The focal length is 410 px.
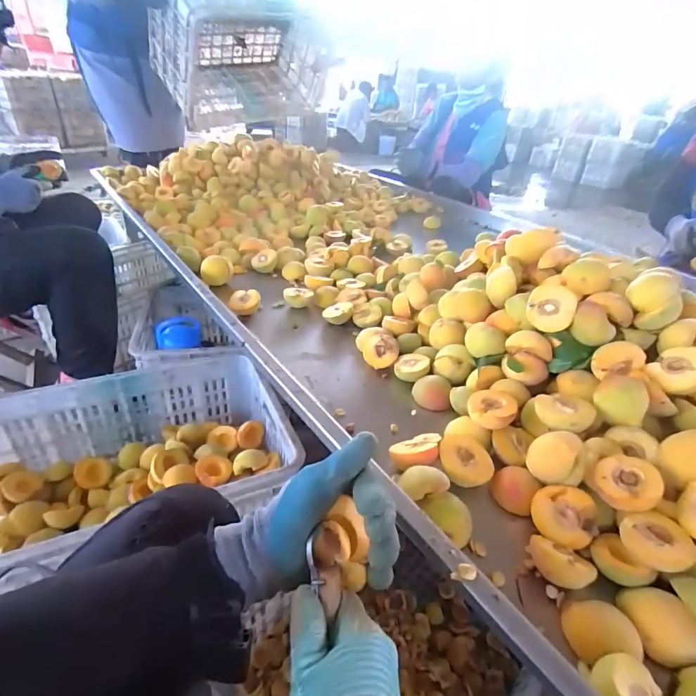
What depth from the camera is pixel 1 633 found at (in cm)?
25.5

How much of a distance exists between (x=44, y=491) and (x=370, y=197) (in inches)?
50.11

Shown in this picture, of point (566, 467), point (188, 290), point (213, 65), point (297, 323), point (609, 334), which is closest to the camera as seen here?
point (566, 467)

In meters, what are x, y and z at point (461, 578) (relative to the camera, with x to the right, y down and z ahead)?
(0.093, 0.188, 0.333)

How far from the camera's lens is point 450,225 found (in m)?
1.492

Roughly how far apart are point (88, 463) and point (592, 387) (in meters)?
0.861

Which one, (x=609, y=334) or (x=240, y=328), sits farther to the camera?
(x=240, y=328)

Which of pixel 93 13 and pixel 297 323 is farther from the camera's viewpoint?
pixel 93 13

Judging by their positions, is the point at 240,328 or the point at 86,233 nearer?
the point at 240,328

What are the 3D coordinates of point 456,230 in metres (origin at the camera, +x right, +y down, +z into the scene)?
(0.397, -0.430, 1.486)

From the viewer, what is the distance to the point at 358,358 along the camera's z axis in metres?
0.672

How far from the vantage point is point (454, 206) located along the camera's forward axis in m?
1.526

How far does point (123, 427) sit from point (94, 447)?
0.066 meters

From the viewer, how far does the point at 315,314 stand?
0.809 meters

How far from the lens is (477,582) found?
333 mm

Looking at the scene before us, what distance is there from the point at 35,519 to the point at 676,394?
1.004 metres

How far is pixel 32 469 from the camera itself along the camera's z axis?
0.781 meters

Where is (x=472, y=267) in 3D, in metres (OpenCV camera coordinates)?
(0.243, -0.157, 0.795)

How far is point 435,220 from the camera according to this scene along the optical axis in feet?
4.575

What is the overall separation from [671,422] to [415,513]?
33.8 centimetres

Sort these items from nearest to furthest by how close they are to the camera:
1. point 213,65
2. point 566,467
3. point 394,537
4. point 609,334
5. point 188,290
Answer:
point 394,537 → point 566,467 → point 609,334 → point 188,290 → point 213,65

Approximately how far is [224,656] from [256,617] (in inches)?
12.58

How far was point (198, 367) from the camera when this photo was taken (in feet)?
2.787
